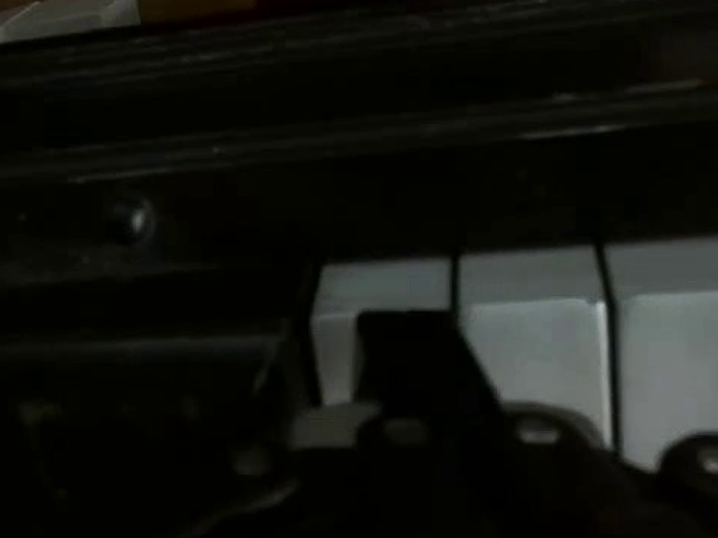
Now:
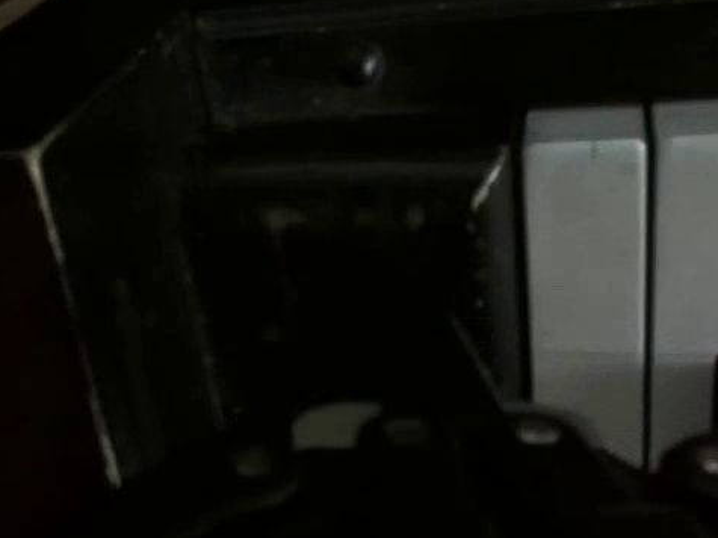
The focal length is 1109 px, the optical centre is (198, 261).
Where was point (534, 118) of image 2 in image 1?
[329, 276]
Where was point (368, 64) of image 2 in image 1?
[136, 219]
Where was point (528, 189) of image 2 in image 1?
[320, 364]
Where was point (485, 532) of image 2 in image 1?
on the gripper
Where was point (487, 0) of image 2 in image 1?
[265, 144]
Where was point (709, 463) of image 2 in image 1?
on the gripper
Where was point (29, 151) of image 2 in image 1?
out of view
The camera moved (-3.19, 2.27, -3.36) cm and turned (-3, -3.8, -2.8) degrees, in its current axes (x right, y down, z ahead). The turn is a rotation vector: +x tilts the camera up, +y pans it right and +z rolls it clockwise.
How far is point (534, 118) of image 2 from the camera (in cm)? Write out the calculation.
Same point in image 1: (329, 276)
Lens distortion: small
Without the rotation = (329, 276) rotated by (3, 3.8, 2.8) degrees = (405, 226)
Parallax in x = 405 - 534 = -129 px
Pixels from centre = 405 - 198 = 207 px
Depth = (focal length × move right - pixels from centre × move ahead) / parallax = (1109 × (-3.19) - 207 × (-3.36)) / (-129) = (-3537.71 - (-695.52)) / (-129) = -2842.19 / (-129) = 22.0 cm
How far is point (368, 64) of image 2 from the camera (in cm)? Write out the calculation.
Same point in image 1: (136, 219)
Lens distortion: small
Without the rotation = (136, 219) rotated by (3, 3.8, 2.8) degrees = (213, 160)
Parallax in x = 213 - 368 = -155 px
Pixels from centre = 213 - 198 = 15 px
Depth = (focal length × move right - pixels from centre × move ahead) / parallax = (1109 × (-3.19) - 15 × (-3.36)) / (-155) = (-3537.71 - (-50.4)) / (-155) = -3487.31 / (-155) = 22.5 cm
